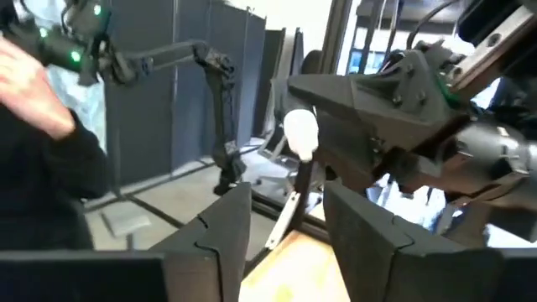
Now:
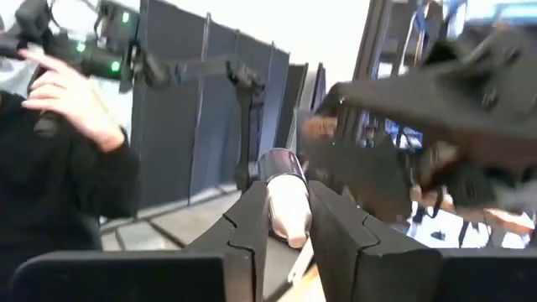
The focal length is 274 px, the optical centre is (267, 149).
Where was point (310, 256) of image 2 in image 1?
[285, 223]
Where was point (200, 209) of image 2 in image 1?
[183, 182]
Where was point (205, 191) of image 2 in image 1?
[187, 165]
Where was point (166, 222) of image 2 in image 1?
[150, 197]
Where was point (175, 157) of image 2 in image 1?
[154, 132]
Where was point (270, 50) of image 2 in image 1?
[245, 16]
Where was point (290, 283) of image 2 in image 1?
[269, 249]
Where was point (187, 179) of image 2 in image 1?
[168, 155]
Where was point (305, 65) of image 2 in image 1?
[282, 30]
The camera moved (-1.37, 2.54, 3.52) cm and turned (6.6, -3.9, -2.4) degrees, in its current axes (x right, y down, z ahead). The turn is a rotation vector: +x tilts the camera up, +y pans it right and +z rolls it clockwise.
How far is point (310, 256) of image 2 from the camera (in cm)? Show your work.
In image 1: (285, 223)
Lens distortion: small
Without the rotation = (285, 223) rotated by (-6.6, 3.9, 2.4) degrees = (301, 260)
Parallax in x = 301 − 310 = -9 px, too small to triangulate
Estimated depth ≈ 61.1 cm
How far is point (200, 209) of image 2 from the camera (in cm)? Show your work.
In image 1: (183, 182)
Lens distortion: small
Without the rotation = (183, 182) rotated by (-6.6, 3.9, 2.4) degrees = (200, 210)
Parallax in y = 210 − 209 = 1 px, too small to triangulate
Estimated depth ≈ 280.4 cm
